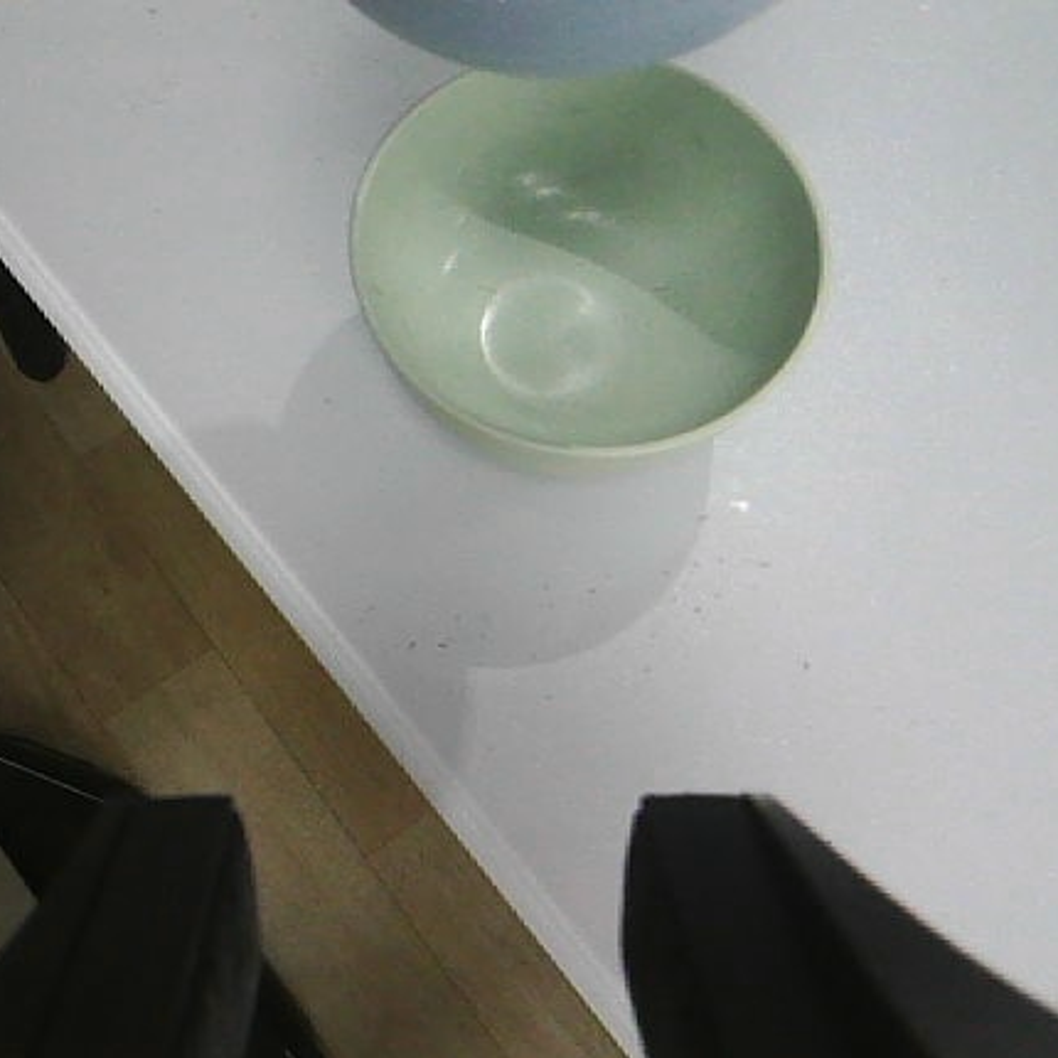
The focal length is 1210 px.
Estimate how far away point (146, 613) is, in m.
1.191
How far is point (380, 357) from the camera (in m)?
0.398
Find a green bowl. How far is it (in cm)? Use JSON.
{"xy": [591, 259], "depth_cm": 39.0}
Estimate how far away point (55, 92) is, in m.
0.433
